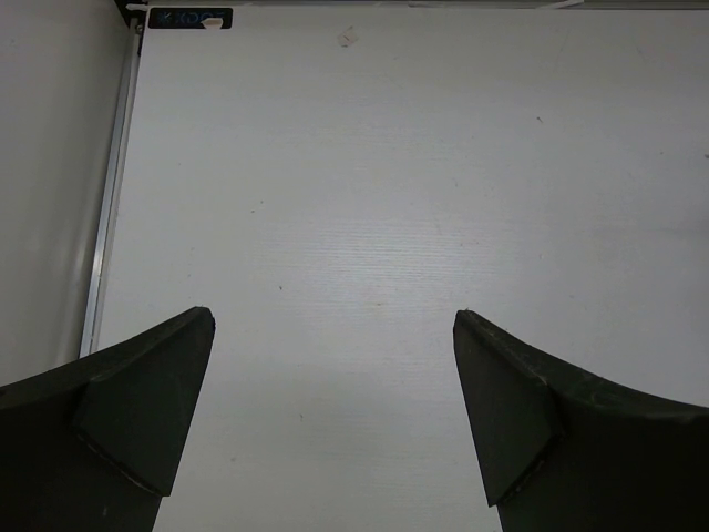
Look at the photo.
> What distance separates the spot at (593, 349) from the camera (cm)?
46.3
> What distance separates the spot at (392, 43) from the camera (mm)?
559
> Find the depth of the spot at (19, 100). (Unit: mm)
417
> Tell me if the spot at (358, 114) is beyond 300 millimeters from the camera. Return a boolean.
True
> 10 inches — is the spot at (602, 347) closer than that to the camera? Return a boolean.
False
